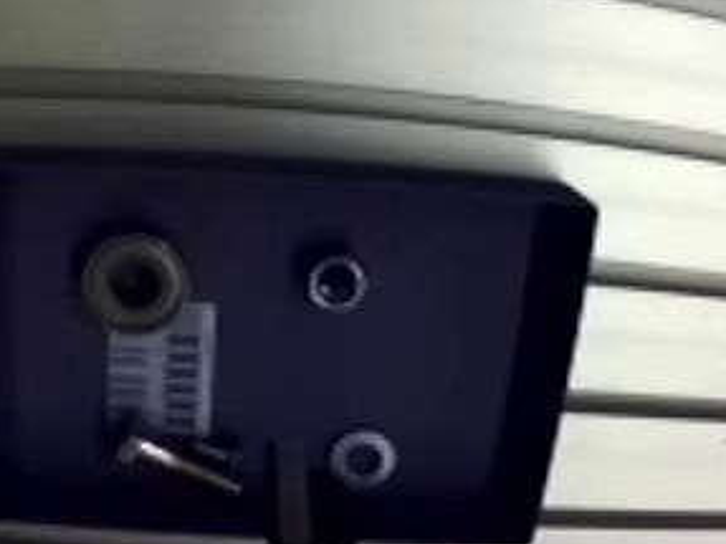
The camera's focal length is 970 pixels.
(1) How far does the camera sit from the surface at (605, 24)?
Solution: around 31.1 cm
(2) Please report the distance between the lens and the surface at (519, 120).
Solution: around 32.2 cm
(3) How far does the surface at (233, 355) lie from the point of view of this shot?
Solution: around 32.5 cm
